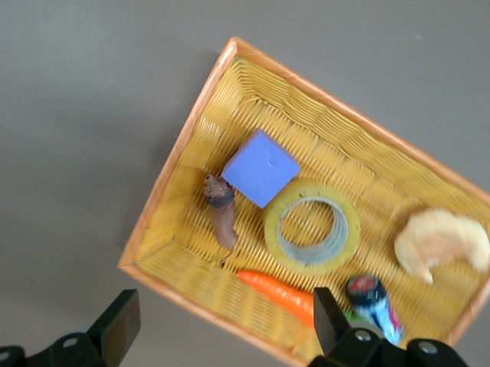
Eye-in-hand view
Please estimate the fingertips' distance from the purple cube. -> 0.172 meters
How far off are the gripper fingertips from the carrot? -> 0.252 meters
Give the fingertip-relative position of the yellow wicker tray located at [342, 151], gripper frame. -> Right by 0.132 meters; up by 0.077 meters; forward by 0.212 meters
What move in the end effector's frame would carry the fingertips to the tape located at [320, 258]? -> Right by 0.102 meters; down by 0.052 meters; forward by 0.190 meters
